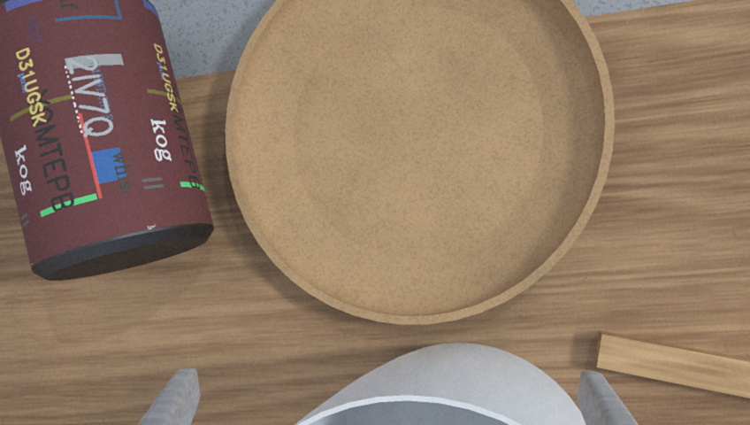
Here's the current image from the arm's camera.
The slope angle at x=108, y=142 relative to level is 39 deg.
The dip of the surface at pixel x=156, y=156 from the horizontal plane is 63 deg.
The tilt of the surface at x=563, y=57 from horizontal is 24 deg.
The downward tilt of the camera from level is 77 deg.
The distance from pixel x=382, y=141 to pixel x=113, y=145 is 11.1cm.
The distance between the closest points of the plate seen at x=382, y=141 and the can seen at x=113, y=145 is 1.2cm.
